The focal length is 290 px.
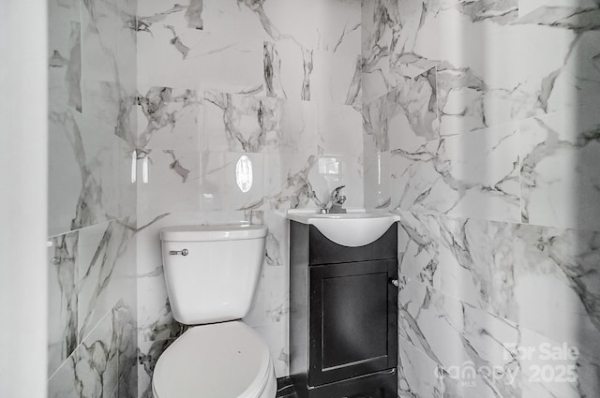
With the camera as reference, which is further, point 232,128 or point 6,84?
point 232,128

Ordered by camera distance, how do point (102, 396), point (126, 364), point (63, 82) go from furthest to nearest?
1. point (126, 364)
2. point (102, 396)
3. point (63, 82)

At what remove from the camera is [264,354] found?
3.19 feet

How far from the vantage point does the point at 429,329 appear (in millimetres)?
1180

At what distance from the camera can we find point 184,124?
1.41 m

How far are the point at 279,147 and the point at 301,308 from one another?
82cm

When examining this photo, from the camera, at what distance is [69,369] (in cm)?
72

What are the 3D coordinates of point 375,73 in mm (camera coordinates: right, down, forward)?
(406, -676, 1568)

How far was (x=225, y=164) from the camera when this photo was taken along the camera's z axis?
146 centimetres

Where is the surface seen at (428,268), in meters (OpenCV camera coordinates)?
(0.53, 0.28, 1.19)

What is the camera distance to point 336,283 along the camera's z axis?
129cm

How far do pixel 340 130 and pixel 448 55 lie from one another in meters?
0.67

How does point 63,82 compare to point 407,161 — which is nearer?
point 63,82

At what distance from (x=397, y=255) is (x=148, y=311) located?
1.21 meters

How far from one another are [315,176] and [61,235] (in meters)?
1.15

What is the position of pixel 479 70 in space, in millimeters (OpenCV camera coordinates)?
(590, -422, 957)

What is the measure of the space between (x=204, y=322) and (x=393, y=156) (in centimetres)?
116

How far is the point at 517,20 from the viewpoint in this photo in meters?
0.84

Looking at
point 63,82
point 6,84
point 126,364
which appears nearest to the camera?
point 6,84

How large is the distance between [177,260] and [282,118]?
874mm

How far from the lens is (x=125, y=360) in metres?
1.19

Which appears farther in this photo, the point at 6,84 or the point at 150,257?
the point at 150,257

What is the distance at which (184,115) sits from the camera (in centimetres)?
141
